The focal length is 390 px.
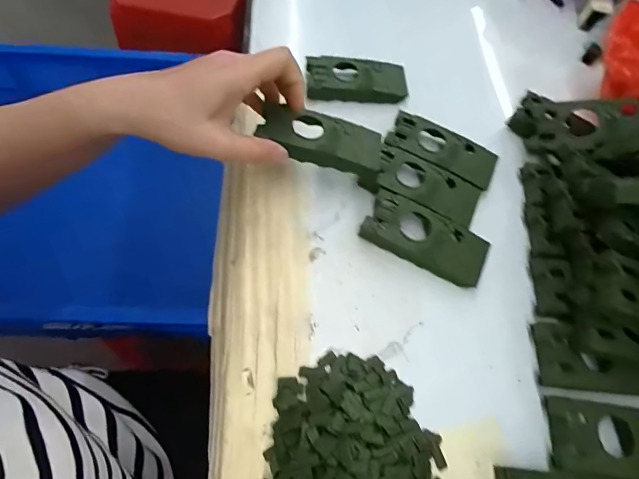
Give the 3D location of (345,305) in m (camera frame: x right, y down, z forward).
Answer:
(0.021, 0.053, 0.313)

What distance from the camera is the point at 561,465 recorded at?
261 mm

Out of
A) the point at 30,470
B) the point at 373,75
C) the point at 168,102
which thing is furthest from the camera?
the point at 373,75

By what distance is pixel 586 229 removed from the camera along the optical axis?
0.999 ft

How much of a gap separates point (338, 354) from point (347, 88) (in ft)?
0.850

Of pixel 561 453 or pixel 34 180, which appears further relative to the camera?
pixel 34 180

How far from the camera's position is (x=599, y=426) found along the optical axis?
0.266 meters

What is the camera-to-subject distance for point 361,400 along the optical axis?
0.269 meters

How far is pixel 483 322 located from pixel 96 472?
29.1 cm

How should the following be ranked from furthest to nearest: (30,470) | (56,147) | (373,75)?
1. (373,75)
2. (56,147)
3. (30,470)

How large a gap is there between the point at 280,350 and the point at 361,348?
6.1cm

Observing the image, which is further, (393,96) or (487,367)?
(393,96)

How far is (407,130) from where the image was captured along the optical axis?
0.370 meters

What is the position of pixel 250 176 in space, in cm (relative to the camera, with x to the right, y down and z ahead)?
(-6.3, -5.7, 35.3)

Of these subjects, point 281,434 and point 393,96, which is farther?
point 393,96

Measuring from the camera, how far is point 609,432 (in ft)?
0.872

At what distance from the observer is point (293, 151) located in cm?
31.4

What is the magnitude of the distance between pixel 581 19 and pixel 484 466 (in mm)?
525

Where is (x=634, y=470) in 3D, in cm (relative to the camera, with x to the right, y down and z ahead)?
(20.8, 15.3, 25.8)

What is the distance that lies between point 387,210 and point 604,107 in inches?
8.72

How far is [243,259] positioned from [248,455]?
140mm

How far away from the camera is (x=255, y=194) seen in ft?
1.131

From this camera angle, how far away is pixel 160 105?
0.844 ft
